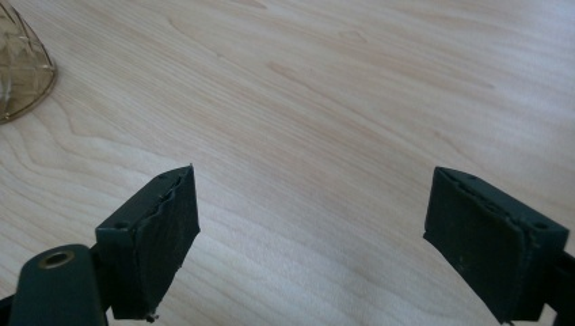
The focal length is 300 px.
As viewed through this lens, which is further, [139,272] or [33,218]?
[33,218]

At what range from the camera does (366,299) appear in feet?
0.441

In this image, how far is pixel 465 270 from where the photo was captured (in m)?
0.079

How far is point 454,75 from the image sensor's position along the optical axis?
0.668ft

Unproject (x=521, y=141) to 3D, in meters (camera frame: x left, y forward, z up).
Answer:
(-0.144, 0.178, 0.013)

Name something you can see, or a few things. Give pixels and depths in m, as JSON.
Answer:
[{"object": "mug", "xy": [21, 64], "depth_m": 0.167}]

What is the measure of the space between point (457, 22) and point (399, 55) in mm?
67

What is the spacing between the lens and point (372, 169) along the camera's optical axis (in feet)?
0.547

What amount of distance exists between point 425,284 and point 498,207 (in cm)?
8.4

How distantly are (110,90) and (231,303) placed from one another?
0.503 ft

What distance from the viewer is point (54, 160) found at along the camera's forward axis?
165 mm

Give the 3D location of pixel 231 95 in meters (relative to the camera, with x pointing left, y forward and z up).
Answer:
(0.036, 0.190, 0.044)

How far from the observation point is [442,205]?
87 mm

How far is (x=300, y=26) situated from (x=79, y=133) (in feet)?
0.548

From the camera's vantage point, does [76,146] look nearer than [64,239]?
No

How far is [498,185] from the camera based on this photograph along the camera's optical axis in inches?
6.44

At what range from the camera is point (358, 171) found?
166 mm

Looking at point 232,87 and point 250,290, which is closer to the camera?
point 250,290
